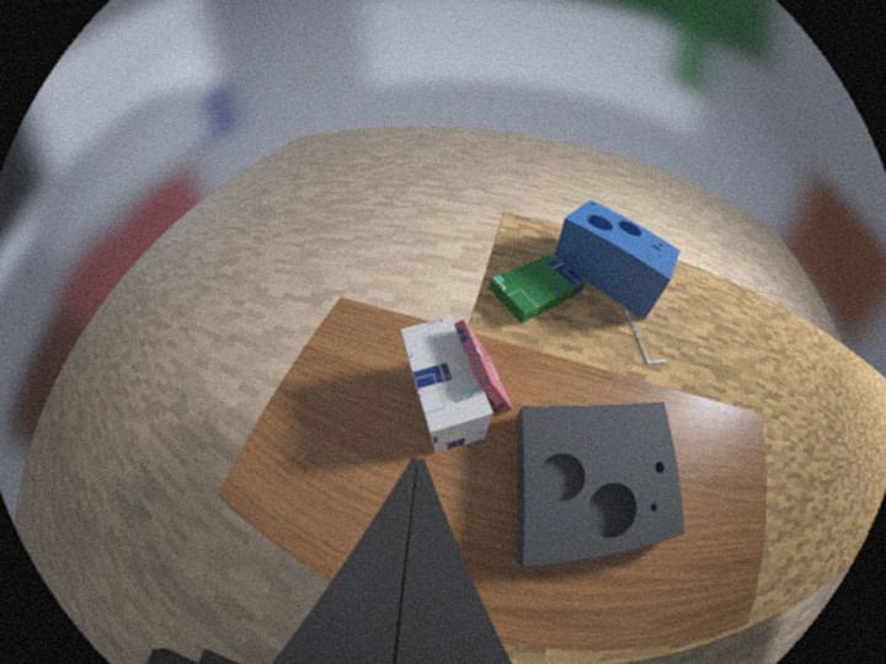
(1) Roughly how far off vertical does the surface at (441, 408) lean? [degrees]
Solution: 90 degrees
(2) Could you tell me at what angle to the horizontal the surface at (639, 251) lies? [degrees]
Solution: 1 degree
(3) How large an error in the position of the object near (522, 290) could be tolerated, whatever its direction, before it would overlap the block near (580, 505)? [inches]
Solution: 4 in
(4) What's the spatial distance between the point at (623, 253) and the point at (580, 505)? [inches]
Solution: 11 in
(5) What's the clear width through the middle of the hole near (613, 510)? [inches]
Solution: 2 in
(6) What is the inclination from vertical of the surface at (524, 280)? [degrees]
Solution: 90 degrees
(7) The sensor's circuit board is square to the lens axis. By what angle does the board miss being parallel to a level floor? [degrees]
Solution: 37 degrees
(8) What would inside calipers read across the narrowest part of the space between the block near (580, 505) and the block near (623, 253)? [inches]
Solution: 5 in
